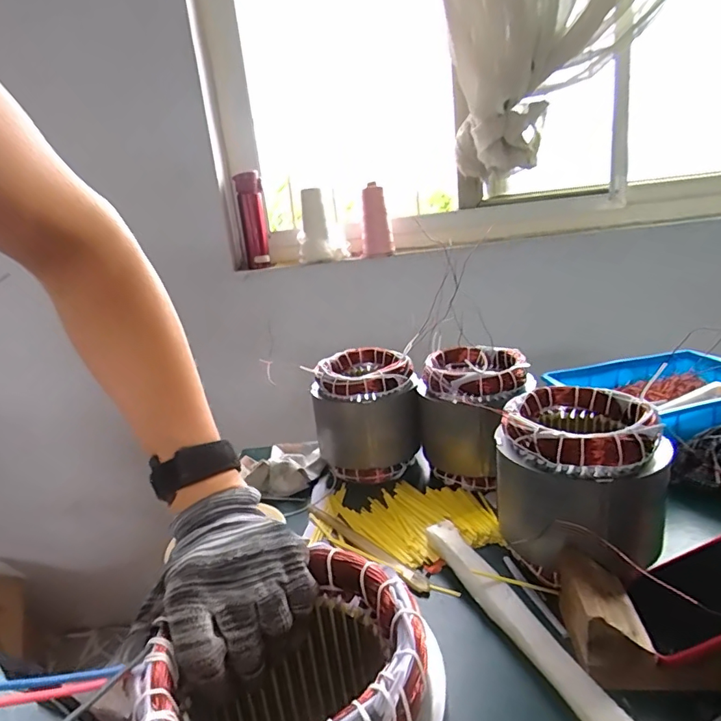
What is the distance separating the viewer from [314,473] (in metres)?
0.725

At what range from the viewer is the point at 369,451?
67.3cm

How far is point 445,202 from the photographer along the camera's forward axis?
1185 mm

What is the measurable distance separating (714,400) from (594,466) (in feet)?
1.155

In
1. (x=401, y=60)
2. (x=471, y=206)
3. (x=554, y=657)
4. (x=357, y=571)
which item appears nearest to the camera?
(x=357, y=571)

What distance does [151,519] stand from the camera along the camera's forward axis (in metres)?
1.344

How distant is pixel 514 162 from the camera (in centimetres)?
102.2

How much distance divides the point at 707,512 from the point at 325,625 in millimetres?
491

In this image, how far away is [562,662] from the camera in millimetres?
375

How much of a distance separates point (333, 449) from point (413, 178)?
81.9cm

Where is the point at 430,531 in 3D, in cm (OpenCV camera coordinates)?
(7.8, 19.0, 53.9)

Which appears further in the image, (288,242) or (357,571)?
(288,242)

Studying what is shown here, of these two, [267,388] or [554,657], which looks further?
[267,388]

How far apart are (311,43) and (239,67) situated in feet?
0.891

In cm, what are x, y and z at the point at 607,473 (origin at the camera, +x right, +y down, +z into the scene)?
(21.6, 9.8, 42.4)

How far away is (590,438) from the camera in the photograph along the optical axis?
421 millimetres

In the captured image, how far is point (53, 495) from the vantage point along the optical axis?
1290 mm

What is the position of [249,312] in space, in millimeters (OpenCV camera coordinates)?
(-278, -122, 1219)

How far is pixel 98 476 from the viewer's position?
1.324 meters

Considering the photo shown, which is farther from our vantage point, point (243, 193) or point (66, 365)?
point (66, 365)

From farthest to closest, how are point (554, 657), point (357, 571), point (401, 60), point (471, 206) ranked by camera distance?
point (471, 206) > point (401, 60) > point (554, 657) > point (357, 571)

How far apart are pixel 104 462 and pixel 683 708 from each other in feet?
4.427

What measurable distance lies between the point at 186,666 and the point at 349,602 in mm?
96
